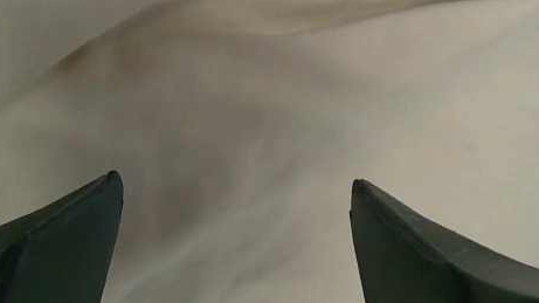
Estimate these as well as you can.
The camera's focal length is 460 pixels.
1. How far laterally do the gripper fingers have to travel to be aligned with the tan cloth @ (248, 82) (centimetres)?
0.3 cm right
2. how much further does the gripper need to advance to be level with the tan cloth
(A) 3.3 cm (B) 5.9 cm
(B)
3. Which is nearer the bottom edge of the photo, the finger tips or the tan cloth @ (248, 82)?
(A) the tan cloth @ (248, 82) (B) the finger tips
(B)
